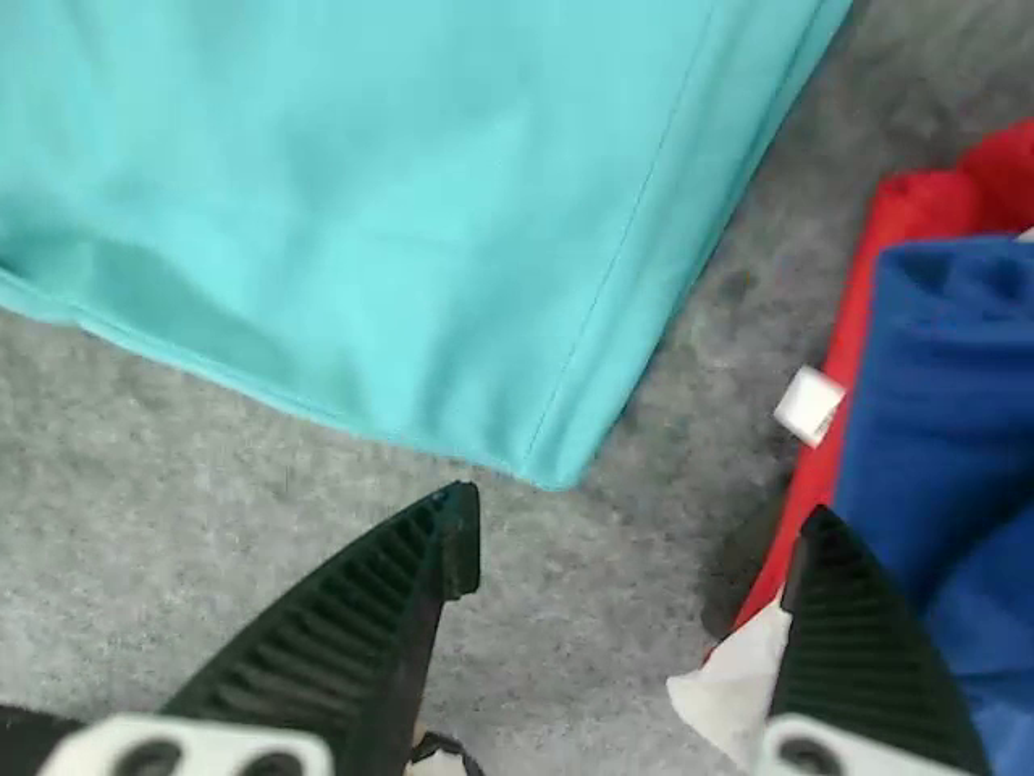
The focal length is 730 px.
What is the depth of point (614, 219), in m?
0.16
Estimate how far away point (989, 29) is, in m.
0.15
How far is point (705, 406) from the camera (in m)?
0.20
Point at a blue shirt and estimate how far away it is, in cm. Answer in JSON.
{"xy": [955, 421], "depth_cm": 11.0}
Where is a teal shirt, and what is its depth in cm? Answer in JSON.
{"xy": [357, 193], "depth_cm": 16.5}
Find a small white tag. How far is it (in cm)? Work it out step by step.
Position in the image: (803, 404)
Opposite edges: (793, 433), (826, 376)
Apparent span = √((826 - 793)² + (433 - 376)²) = 66 px
True span ≈ 1.6 cm
Distance = focal length · true span / apparent span = 730 · 1.6 / 66 = 17.7 cm
